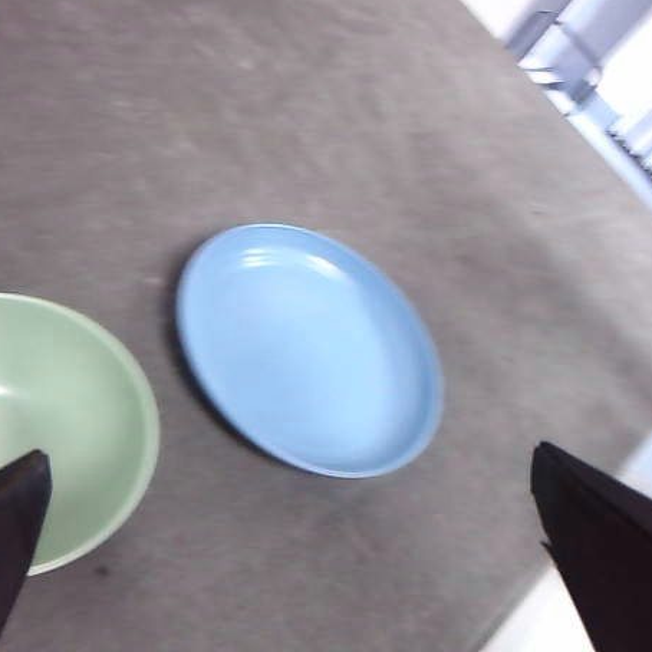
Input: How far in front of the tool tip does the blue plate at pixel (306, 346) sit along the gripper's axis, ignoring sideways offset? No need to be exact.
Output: About 32 cm, forward only.
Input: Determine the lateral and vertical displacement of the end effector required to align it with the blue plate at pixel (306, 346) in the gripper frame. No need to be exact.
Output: Shift 1 cm right and 12 cm down.
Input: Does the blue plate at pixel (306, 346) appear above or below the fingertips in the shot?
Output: In the shot, the blue plate at pixel (306, 346) is above the fingertips.
